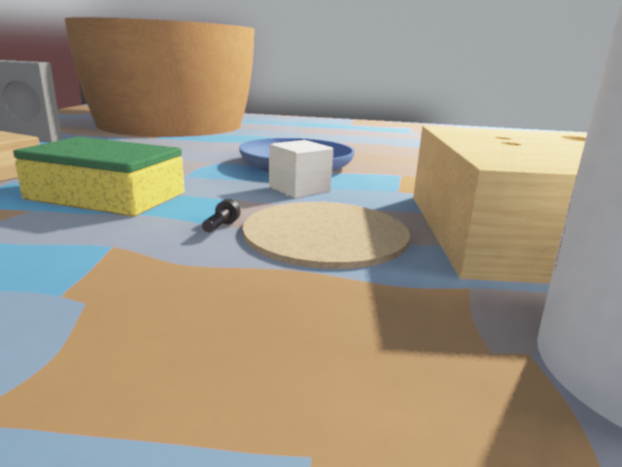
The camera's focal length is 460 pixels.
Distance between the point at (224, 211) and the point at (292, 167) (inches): 3.2
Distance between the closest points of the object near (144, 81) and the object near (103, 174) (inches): 7.5
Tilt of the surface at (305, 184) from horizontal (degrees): 90
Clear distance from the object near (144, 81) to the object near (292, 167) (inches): 8.9
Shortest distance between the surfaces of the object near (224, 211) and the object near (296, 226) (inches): 0.2
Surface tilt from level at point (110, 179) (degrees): 88
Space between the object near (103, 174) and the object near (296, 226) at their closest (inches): 2.7
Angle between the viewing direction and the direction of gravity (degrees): 69
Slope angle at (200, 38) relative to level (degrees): 88
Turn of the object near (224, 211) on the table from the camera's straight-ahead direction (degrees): 13
